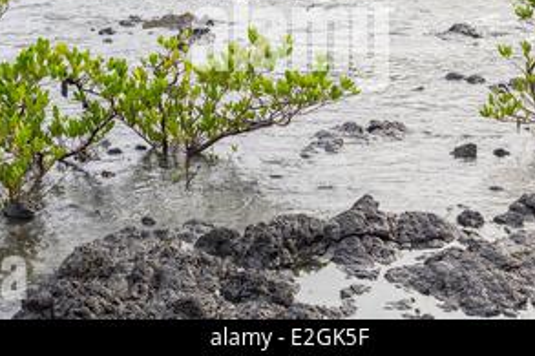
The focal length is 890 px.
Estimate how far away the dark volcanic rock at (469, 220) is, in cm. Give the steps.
Endpoints: (456, 217), (484, 220)
Actual size ~ 37.6 cm
Size in the image = sqrt((484 - 456)**2 + (220 - 217)**2) = 28 px
Depth = focal length * actual size / size in the image = 890 * 37.6 / 28 = 1195.1 cm
